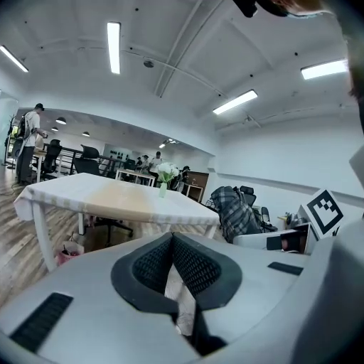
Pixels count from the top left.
(1) how far away is the table at x=101, y=195 from the camera in this shot
Measure in metres. Answer in a sentence.
Solution: It's 0.56 m away.
(2) Where along the depth axis is the umbrella at x=235, y=210, counting from the camera, in metres? Tell me briefly.
Solution: Roughly 0.20 m.
(3) Now determine: the surface at x=118, y=155 or the surface at x=90, y=173, which is farther from the camera? Answer in a sentence.
Solution: The surface at x=118, y=155 is further away.
(4) closer one? the surface at x=144, y=128 / the surface at x=267, y=206
Tell me briefly.
Solution: The surface at x=267, y=206, by the look of it.
